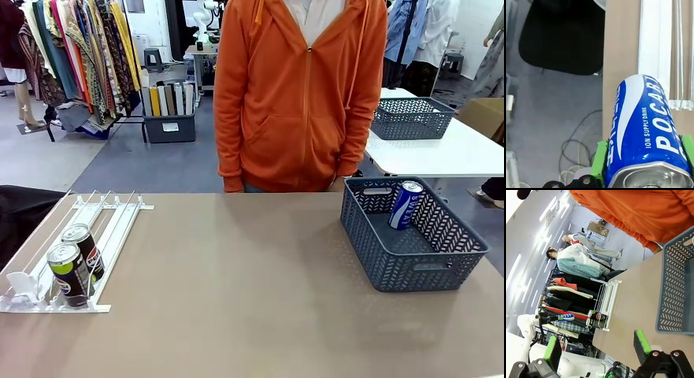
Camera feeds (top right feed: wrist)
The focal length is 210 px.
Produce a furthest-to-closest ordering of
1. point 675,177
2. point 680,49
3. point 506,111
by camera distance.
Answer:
point 506,111
point 680,49
point 675,177

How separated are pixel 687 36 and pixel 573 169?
126.5cm

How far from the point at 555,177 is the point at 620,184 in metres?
1.504

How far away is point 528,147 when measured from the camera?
150.1 centimetres

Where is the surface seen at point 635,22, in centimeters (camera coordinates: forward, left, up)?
(45.0, -7.4, 15.8)

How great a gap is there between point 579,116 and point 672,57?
105.8cm

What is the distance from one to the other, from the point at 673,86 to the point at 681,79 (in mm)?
24

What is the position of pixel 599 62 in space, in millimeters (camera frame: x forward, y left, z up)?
(982, 6, 143)

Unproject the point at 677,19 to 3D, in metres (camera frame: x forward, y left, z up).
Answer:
(0.432, -0.168, 0.168)

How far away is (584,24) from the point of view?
0.971 m

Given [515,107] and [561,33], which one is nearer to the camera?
[561,33]

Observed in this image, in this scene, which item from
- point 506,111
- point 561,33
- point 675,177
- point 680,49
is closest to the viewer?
point 675,177

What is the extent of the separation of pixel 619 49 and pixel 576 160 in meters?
1.144

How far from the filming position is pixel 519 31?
1.508m

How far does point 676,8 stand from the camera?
431 millimetres

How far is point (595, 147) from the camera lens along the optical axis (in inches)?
55.49

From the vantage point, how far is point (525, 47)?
3.340ft

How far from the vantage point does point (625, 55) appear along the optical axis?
0.457 metres

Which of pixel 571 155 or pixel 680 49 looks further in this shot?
pixel 571 155

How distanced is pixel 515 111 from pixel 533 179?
518 mm

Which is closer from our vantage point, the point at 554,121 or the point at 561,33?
the point at 561,33

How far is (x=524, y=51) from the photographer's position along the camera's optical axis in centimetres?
102.1

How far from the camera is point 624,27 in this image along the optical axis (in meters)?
0.455
